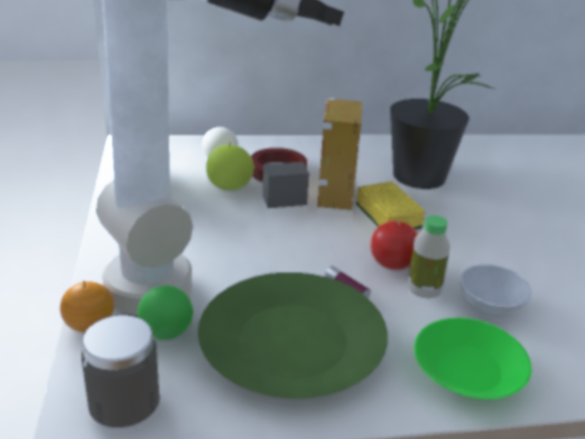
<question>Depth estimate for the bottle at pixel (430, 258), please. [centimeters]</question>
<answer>91.5 cm</answer>
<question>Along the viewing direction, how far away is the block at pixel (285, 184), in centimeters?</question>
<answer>112.4 cm</answer>
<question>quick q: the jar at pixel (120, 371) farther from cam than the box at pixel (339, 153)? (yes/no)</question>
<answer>No</answer>
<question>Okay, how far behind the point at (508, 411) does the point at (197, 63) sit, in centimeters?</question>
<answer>57.1 cm</answer>
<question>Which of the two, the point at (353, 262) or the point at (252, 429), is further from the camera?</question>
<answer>The point at (353, 262)</answer>
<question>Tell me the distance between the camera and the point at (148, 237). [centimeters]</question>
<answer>83.8 cm</answer>
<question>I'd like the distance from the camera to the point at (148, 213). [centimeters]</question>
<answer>82.2 cm</answer>
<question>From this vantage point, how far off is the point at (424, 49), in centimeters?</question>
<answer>138.7 cm</answer>
